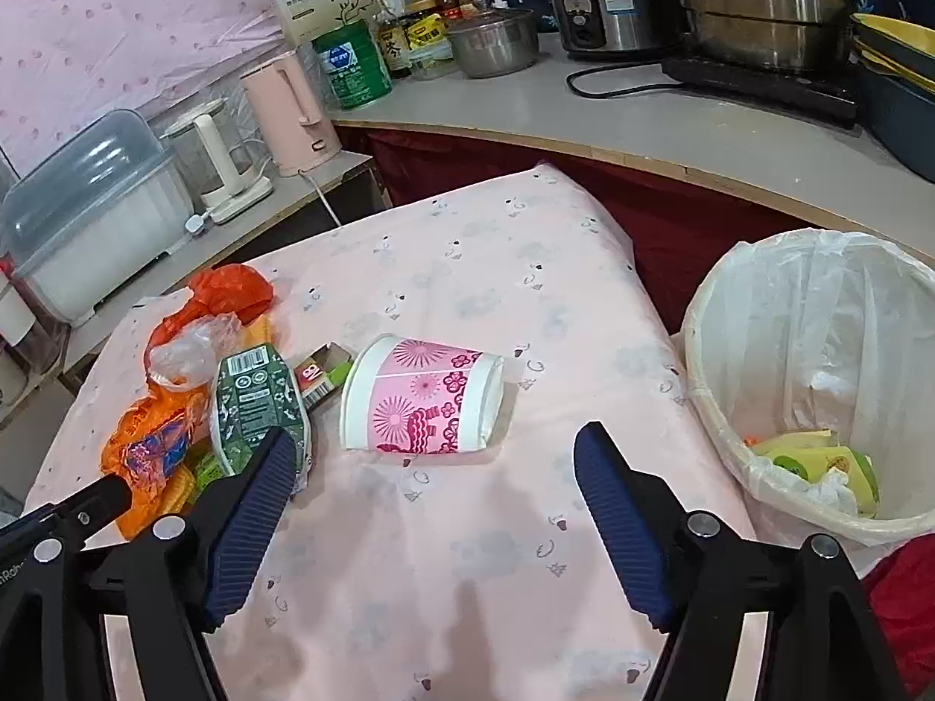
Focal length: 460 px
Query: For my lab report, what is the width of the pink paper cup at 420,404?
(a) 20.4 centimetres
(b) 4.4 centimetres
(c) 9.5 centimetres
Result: c
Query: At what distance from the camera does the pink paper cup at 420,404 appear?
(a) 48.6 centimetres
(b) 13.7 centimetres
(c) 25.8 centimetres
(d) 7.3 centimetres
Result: c
